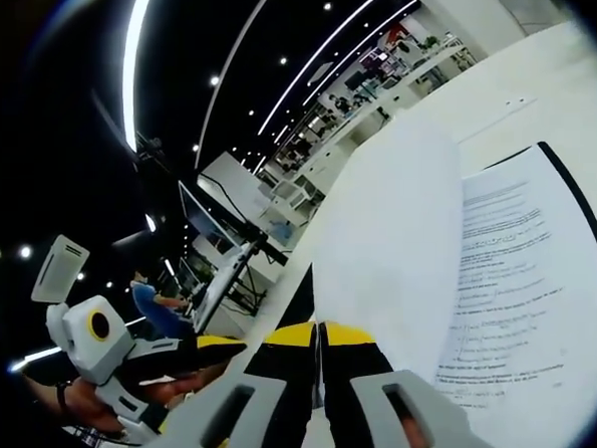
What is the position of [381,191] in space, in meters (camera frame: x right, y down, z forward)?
(0.181, -0.073, 0.435)

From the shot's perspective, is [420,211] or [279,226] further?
[279,226]

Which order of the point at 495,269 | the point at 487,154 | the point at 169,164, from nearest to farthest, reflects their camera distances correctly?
the point at 495,269 < the point at 487,154 < the point at 169,164

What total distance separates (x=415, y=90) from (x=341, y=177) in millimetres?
1939

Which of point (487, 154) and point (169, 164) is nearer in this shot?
point (487, 154)

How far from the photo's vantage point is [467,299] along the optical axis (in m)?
0.122

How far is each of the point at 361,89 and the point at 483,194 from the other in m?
5.625

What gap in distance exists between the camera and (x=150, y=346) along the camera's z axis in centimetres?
15.5

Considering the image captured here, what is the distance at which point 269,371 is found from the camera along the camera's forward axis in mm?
60

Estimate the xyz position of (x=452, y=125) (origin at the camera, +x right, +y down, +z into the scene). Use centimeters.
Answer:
(33.8, -22.9, 34.6)

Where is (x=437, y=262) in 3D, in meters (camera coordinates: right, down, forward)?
(0.140, 0.038, 0.178)

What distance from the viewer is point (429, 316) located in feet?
0.475

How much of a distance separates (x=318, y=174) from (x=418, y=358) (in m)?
2.814

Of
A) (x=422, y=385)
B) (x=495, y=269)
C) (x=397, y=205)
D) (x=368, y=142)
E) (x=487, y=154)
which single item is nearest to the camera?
(x=422, y=385)

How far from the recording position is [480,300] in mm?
110

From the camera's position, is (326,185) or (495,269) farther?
(326,185)

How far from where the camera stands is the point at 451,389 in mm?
81

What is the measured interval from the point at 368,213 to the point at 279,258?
391 mm

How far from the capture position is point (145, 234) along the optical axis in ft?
4.883

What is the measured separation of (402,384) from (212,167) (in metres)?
5.233

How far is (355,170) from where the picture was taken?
744 mm

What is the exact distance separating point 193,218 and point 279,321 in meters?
0.454

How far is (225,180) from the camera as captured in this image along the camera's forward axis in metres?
4.590
